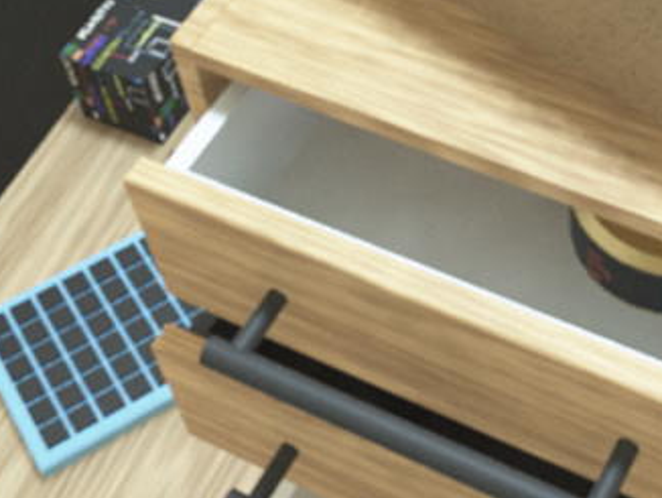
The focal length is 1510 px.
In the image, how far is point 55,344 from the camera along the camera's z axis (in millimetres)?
996

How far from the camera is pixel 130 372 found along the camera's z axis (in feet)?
3.20

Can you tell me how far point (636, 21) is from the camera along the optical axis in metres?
0.47

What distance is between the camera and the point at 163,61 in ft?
3.48

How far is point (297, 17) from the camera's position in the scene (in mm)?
552

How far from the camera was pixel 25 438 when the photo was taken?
96.3 centimetres

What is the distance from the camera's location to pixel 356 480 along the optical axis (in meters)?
0.59
